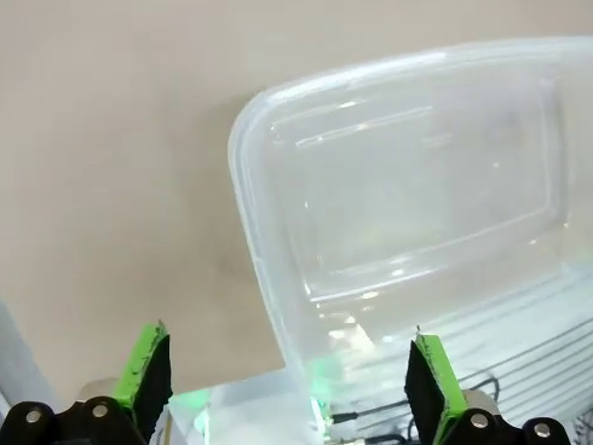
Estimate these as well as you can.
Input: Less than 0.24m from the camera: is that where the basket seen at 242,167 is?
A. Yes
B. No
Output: B. No
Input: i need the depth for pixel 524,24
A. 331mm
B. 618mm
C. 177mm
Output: A. 331mm
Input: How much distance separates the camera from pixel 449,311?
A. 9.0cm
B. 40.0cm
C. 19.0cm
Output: B. 40.0cm
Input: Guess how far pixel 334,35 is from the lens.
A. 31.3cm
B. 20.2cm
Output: A. 31.3cm
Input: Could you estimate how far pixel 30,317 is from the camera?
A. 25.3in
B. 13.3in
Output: B. 13.3in
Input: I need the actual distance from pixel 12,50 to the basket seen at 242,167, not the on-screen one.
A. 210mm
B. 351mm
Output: A. 210mm
